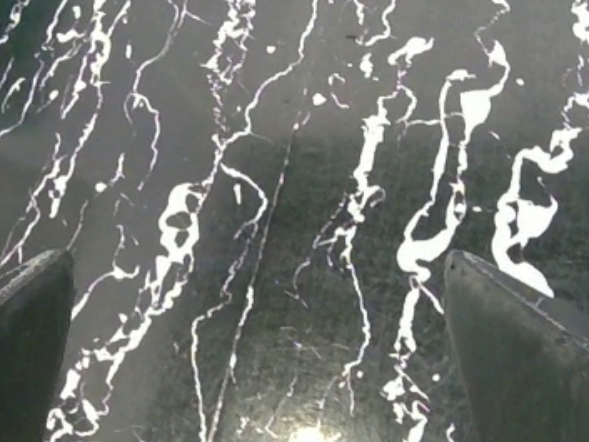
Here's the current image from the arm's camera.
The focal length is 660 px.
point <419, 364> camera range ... 28 centimetres
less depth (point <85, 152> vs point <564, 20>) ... point <564, 20>
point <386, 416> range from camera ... 27 centimetres
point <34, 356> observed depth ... 12 centimetres
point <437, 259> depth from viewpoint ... 29 centimetres
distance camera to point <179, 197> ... 35 centimetres
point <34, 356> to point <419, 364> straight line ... 18 centimetres
